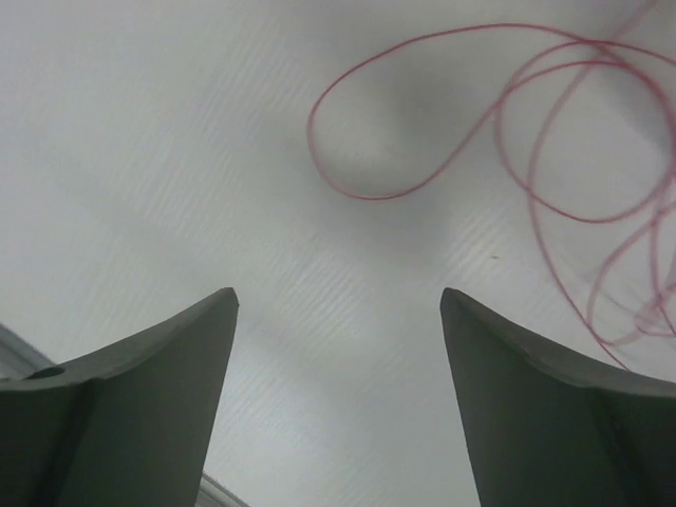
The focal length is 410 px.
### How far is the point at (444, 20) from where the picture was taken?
0.208 m

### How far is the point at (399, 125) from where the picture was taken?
0.224 m

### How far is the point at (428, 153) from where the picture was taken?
0.226 m

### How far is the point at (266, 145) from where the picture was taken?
0.237 m

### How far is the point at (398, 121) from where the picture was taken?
0.224 m

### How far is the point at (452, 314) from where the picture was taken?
0.139 m

